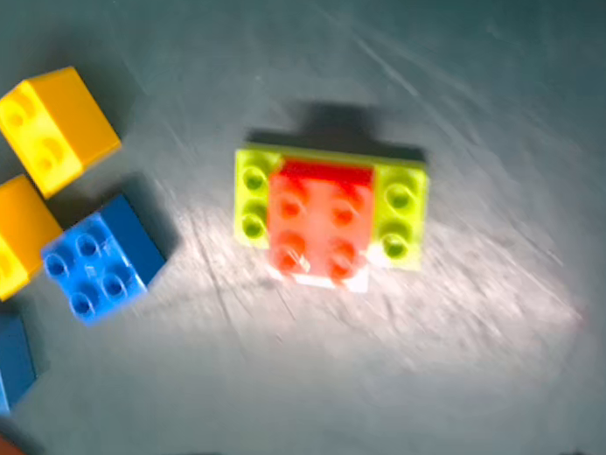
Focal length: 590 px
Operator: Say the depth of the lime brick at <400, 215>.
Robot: Approximately 0.202 m.
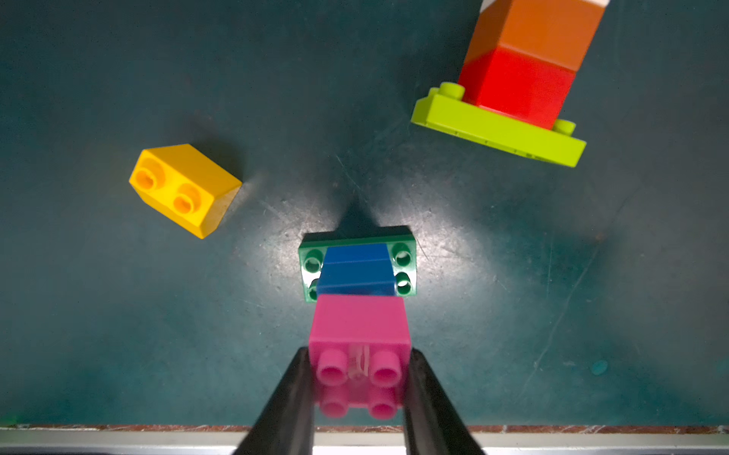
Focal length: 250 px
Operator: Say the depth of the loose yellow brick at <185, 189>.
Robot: Approximately 0.106 m.
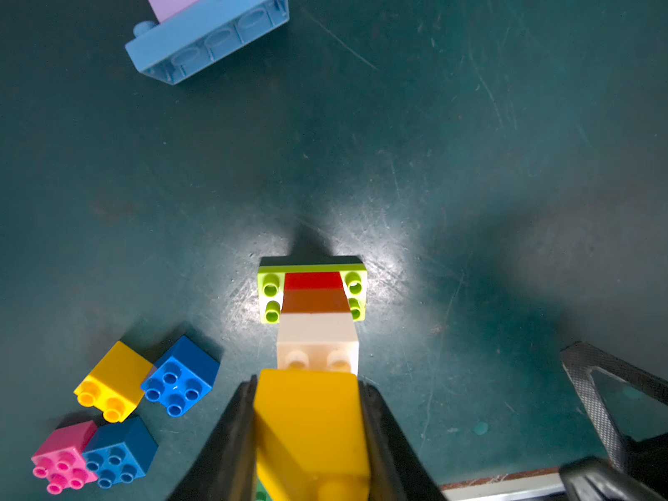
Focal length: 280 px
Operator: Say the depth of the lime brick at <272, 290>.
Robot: Approximately 0.154 m.
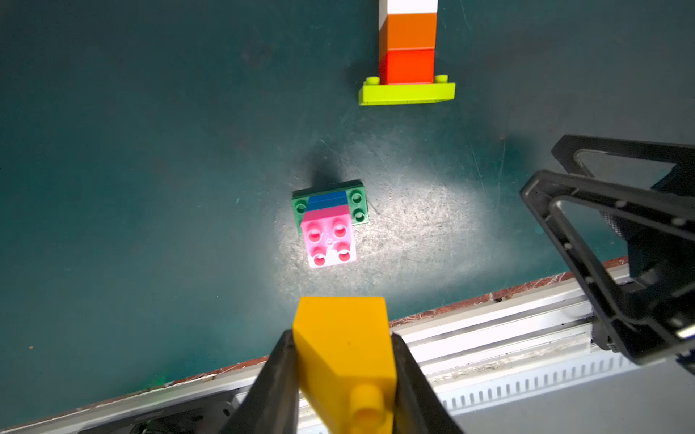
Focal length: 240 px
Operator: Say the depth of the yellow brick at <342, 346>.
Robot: Approximately 0.075 m.
